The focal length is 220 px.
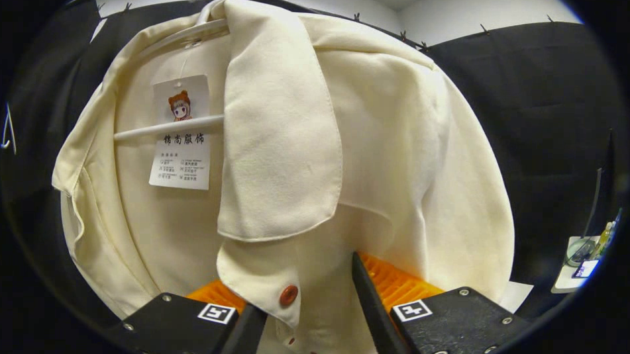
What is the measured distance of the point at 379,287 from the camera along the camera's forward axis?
8.8 cm

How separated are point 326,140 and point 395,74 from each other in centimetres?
6.0

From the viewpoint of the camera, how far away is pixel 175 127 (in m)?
0.131

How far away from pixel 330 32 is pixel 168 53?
0.148m

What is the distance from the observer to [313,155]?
0.309 ft

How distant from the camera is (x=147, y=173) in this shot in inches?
5.56

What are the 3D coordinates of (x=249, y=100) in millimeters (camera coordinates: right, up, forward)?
(-31, 40, 90)

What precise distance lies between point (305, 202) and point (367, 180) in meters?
0.047

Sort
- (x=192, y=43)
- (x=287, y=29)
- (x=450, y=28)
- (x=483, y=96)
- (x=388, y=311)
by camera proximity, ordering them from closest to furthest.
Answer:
(x=388, y=311)
(x=287, y=29)
(x=192, y=43)
(x=483, y=96)
(x=450, y=28)

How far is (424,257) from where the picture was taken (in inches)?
3.72

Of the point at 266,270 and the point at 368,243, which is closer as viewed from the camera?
the point at 266,270

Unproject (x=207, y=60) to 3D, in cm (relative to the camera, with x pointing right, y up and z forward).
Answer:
(-8.5, 10.1, 12.5)

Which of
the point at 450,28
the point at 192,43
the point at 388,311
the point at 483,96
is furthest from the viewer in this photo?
the point at 450,28

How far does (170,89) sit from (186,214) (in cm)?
11.5

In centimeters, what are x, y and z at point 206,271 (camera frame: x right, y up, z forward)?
(-8.9, -9.3, 14.5)

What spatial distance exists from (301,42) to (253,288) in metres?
0.148

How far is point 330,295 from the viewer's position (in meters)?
0.129

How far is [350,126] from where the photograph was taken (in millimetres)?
119

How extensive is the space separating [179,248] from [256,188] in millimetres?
128

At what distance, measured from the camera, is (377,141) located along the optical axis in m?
0.115

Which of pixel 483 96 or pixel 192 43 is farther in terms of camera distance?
pixel 483 96

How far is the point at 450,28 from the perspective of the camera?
48.75 inches

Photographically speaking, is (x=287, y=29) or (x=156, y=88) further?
(x=156, y=88)
